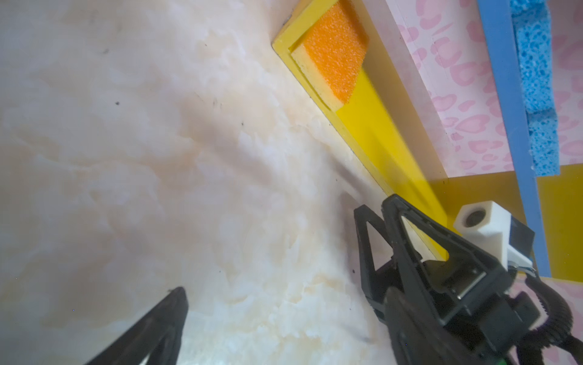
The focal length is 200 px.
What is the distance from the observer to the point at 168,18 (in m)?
0.135

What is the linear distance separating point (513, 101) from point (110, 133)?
270 mm

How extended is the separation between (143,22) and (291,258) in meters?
0.188

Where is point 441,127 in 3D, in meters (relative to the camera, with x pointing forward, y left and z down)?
(0.562, -0.435, -0.142)

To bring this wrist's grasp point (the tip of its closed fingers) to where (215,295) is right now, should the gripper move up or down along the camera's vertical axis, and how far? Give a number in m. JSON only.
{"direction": "down", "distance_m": 0.019}

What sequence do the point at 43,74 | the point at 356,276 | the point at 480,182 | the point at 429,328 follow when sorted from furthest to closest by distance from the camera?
the point at 480,182 > the point at 356,276 > the point at 43,74 > the point at 429,328

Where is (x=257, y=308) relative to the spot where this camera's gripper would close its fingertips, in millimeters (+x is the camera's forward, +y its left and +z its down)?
(59, 20, 38)

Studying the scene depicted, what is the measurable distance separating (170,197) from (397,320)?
5.14 inches

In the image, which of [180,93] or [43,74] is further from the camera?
[180,93]

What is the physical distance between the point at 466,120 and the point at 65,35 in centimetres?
80.8

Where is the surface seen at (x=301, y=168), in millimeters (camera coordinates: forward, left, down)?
(199, -17, -12)

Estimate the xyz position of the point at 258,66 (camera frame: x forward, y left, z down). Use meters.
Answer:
(0.179, 0.023, -0.095)

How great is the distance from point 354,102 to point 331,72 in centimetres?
7.4

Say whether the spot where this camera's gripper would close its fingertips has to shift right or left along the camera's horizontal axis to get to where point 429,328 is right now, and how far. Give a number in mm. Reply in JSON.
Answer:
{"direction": "right", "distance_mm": 49}

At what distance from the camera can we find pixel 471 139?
24.94 inches

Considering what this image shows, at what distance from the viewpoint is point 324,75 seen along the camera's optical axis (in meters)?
0.191

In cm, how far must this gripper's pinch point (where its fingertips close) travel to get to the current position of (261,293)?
7.1

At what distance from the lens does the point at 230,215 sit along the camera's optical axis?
0.485ft

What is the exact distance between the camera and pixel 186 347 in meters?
0.122

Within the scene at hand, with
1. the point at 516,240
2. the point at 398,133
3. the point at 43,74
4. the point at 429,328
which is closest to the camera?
the point at 429,328

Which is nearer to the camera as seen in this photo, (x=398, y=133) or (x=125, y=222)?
(x=125, y=222)

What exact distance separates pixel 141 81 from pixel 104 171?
5.4 centimetres

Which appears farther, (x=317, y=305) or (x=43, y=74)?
(x=317, y=305)

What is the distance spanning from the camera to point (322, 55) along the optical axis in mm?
186

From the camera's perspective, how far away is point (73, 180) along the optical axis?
0.099 m

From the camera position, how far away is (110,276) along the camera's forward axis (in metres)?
0.103

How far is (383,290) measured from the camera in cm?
19.2
